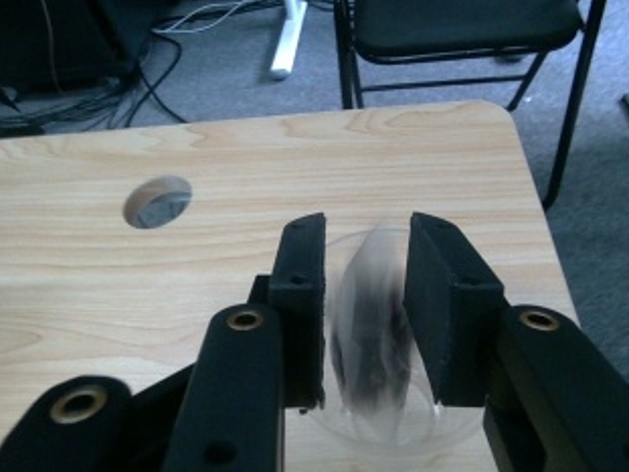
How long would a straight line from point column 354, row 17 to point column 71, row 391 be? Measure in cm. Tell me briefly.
Measured in 3D, the distance from point column 354, row 17 to point column 71, row 391 is 83.3 cm.
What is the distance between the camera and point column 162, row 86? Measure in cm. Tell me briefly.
In this image, the depth of point column 162, row 86 is roughly 155.8 cm.
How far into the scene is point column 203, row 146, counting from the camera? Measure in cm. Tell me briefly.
Point column 203, row 146 lies at roughly 34.1 cm from the camera.
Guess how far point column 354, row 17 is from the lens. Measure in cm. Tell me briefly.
In camera coordinates, point column 354, row 17 has a depth of 77.6 cm.
